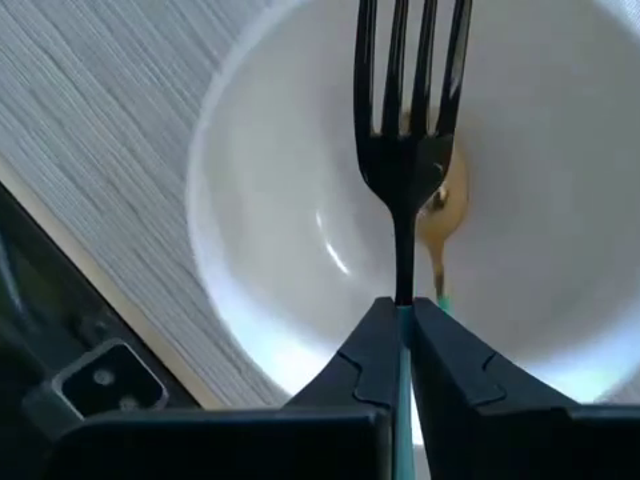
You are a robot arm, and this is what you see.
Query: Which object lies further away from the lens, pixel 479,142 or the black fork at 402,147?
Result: Pixel 479,142
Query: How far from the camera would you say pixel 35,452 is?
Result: 22.1 centimetres
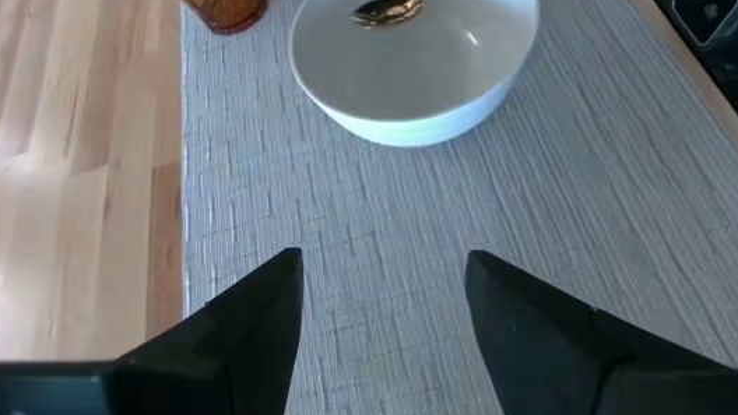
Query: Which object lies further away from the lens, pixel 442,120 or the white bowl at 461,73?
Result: The white bowl at 461,73
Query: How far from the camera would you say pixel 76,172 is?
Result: 38.4 centimetres
